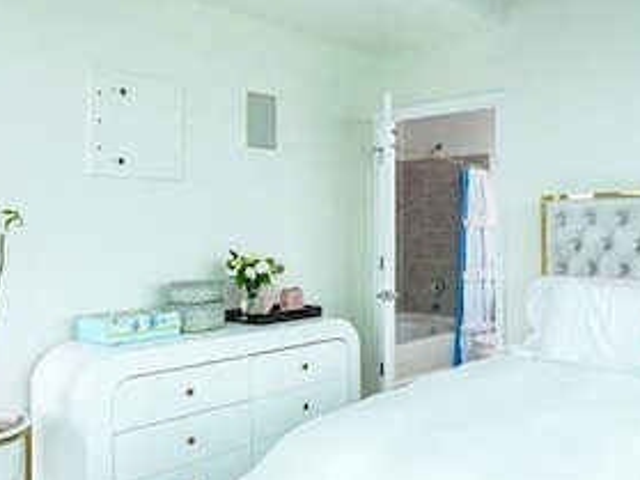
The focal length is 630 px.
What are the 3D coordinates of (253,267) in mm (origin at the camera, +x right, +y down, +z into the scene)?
(-334, 140, 3232)

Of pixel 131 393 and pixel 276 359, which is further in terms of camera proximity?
pixel 276 359

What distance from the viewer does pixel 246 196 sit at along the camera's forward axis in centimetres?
342

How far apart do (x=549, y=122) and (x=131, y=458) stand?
251cm

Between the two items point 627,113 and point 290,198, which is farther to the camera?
point 290,198

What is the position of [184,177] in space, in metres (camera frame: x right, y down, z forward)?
(-0.66, -0.31, 3.14)

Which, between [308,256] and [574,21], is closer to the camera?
[574,21]

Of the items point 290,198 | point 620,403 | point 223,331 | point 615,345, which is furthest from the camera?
point 290,198

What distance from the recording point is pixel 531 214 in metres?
3.27

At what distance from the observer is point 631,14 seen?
9.57 ft

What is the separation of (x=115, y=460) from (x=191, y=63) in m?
1.88

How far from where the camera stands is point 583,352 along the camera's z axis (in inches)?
93.1

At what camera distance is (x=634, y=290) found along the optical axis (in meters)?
2.39

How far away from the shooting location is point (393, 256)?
342cm

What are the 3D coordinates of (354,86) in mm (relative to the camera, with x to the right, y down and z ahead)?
(226, -976, 3992)

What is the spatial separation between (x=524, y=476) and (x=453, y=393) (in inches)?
23.9

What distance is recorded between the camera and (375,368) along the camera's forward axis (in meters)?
3.93

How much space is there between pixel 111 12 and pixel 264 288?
1.47m

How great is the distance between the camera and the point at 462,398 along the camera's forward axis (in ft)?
6.16

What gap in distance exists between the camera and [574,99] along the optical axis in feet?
10.2

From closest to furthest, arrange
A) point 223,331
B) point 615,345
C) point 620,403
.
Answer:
point 620,403 → point 615,345 → point 223,331

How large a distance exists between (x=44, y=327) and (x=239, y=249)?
3.53 feet

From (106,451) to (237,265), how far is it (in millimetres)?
1164
